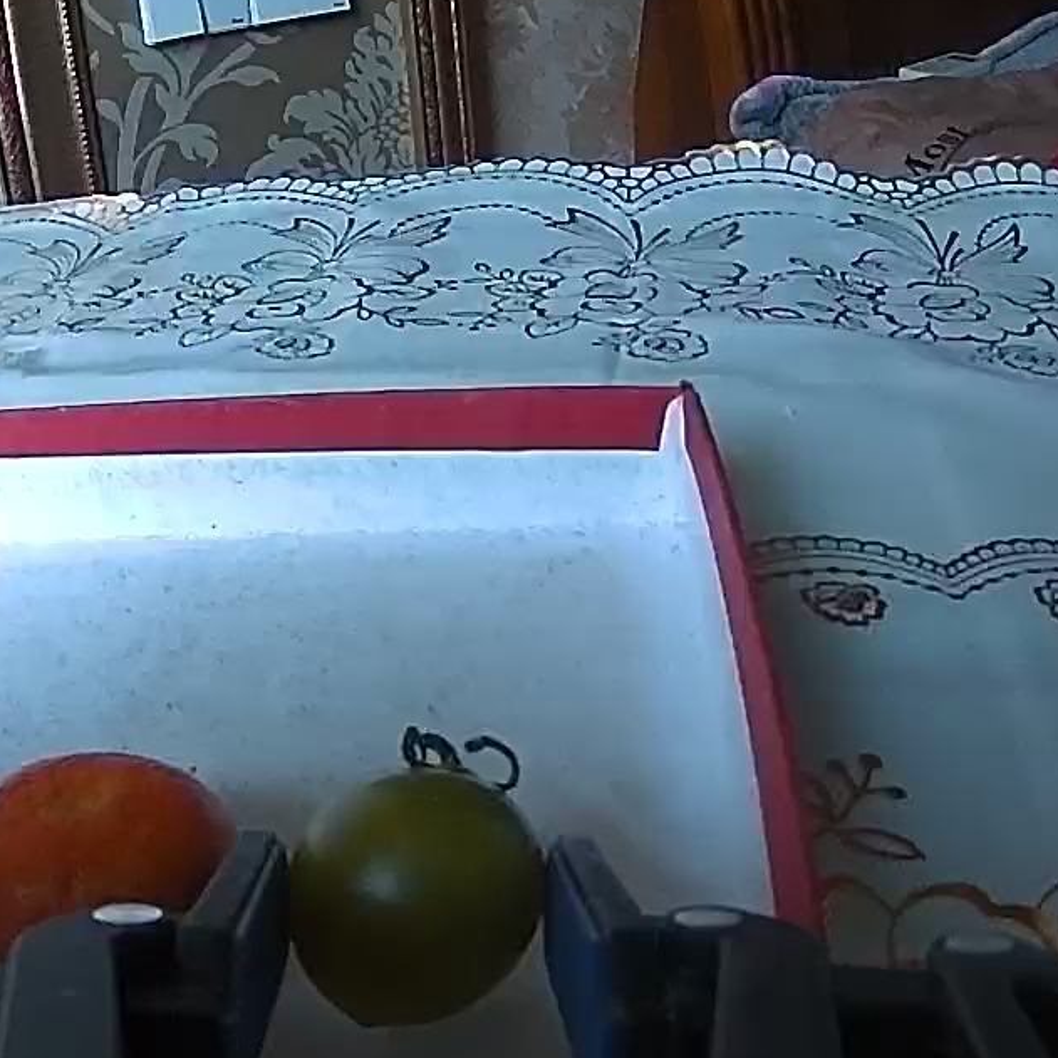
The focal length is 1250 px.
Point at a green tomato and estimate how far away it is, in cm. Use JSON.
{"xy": [418, 874], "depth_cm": 13.0}
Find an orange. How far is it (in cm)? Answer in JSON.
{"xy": [82, 829], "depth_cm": 16.5}
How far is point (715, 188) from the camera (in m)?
0.51
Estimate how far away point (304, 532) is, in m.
0.29
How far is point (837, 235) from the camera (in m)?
0.47
